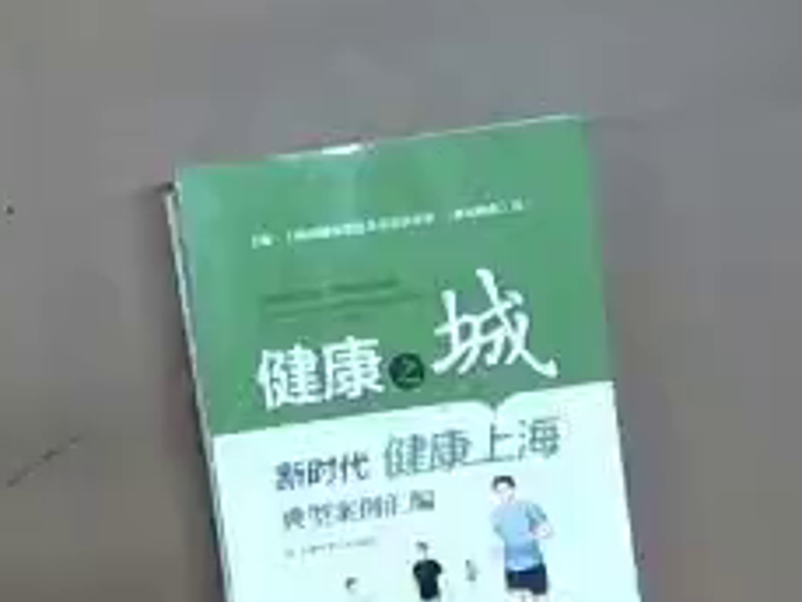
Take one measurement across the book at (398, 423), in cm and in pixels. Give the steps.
Physical size ≈ 17.4 cm
Edges: (208, 448), (614, 395)
Size in pixels = √((614 − 208)² + (448 − 395)²) = 409 px
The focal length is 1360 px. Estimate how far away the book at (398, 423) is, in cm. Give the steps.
Distance from the camera = focal length × physical size / size in pixels = 1360 × 17.4 / 409 = 57.9 cm
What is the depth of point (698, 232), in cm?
61.4
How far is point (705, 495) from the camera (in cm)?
61.9
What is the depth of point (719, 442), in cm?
61.9
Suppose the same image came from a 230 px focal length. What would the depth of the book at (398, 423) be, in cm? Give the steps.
Distance from the camera = focal length × physical size / size in pixels = 230 × 17.4 / 409 = 9.8 cm
